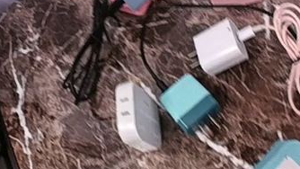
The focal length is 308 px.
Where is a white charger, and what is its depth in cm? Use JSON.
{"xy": [219, 46], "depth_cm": 28.8}
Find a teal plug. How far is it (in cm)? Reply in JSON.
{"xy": [190, 102], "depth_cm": 27.7}
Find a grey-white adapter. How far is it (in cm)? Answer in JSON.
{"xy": [137, 114], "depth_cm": 25.8}
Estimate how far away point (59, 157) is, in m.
0.332
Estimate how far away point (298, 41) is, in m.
0.251
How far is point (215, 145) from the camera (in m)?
0.273
